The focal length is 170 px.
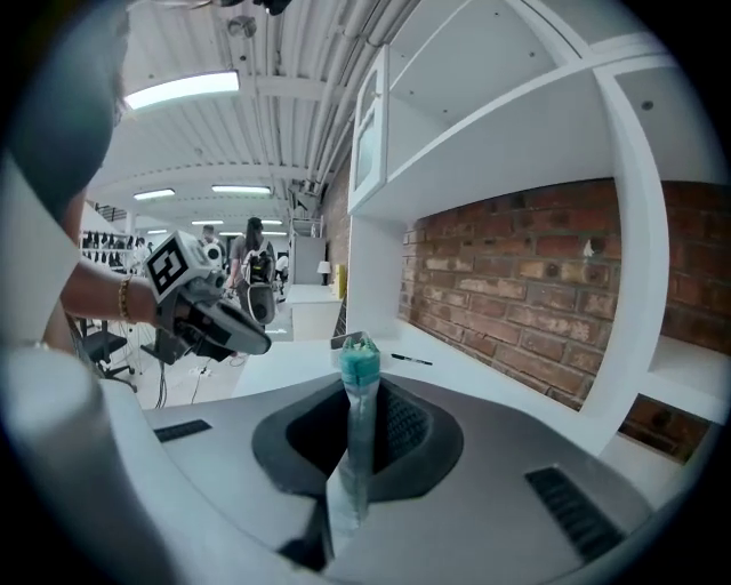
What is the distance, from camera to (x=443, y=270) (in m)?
0.612

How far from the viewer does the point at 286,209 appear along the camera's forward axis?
12.327ft

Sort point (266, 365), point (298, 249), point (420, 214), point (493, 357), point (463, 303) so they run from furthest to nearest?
point (298, 249)
point (420, 214)
point (463, 303)
point (266, 365)
point (493, 357)

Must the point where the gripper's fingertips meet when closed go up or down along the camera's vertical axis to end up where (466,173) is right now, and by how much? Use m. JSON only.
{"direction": "up", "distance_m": 0.286}

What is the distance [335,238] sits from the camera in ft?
7.926

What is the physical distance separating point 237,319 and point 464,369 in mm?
537

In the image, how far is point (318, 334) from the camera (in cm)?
155.4

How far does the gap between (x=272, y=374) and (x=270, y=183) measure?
13.125ft

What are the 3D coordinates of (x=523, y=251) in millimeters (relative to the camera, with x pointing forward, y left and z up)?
(342, -405, 96)

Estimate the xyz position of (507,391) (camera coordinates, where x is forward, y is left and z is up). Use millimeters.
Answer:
(293, -327, -235)

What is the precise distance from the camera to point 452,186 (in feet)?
1.130

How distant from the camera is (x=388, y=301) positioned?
2.479 ft

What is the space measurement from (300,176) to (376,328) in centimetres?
357.1

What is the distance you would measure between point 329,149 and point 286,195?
7.964ft

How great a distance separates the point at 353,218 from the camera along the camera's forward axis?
2.116 feet

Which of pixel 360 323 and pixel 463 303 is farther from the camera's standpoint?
pixel 360 323

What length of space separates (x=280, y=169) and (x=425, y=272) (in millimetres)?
3658

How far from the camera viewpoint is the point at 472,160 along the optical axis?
0.761 feet

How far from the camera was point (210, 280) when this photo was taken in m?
0.189

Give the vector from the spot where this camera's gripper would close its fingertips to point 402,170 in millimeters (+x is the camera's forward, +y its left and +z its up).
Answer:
(203, -84, 298)

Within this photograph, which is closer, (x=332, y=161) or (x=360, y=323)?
(x=360, y=323)

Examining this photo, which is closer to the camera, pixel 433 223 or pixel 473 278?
pixel 473 278

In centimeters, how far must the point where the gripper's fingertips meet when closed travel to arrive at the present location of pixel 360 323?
62.4

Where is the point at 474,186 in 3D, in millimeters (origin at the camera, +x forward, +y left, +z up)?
(323, -252, 237)

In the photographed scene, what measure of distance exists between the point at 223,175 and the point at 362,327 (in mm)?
3975

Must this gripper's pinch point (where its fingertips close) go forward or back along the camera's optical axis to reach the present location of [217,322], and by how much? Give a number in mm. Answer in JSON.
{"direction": "forward", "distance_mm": 51}

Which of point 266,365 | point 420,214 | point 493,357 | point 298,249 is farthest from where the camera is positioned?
point 298,249
